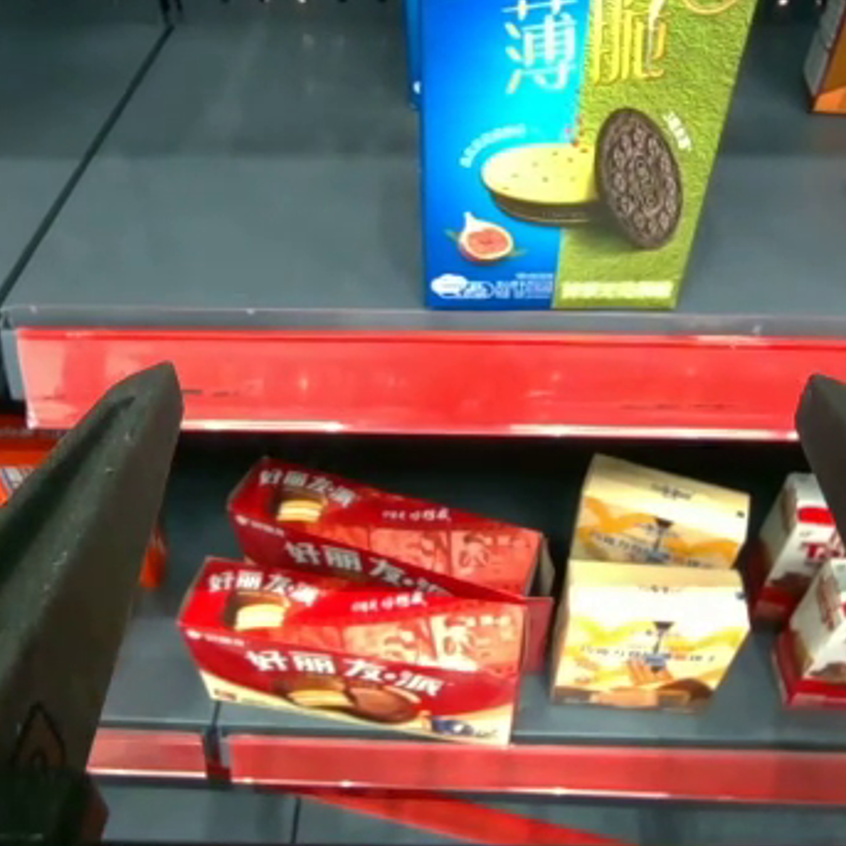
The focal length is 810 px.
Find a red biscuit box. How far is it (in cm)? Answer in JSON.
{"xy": [319, 644], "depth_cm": 54.0}
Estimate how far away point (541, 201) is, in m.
0.270
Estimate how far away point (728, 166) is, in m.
0.379
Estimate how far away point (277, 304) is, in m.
0.309
